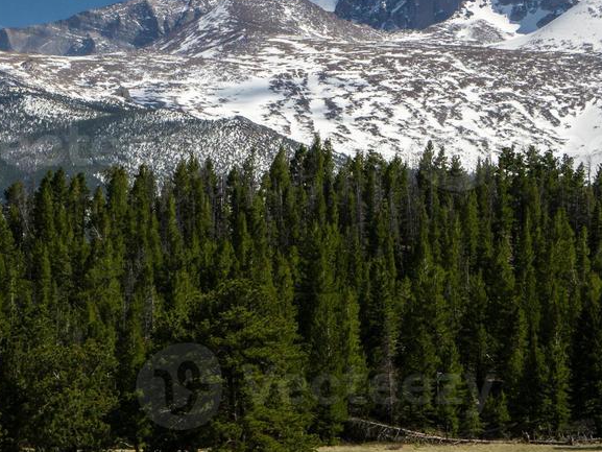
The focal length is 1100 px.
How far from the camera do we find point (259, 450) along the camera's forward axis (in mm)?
69017

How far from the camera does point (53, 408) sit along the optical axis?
215 ft

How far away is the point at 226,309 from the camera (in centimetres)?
7088

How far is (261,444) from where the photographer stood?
6907 cm

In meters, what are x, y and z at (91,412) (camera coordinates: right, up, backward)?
(-12.81, -11.41, -66.75)

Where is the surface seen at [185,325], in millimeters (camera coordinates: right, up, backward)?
(-7739, -6623, -72865)

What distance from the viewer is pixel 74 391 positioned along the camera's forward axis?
66.7m

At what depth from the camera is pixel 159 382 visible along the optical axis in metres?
71.6

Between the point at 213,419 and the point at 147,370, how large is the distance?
7.58m

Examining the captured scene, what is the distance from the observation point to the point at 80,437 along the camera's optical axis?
215 ft

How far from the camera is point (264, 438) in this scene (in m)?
69.2

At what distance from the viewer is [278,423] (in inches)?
2786

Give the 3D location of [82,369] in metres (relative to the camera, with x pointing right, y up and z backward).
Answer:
(-14.39, -9.45, -71.99)
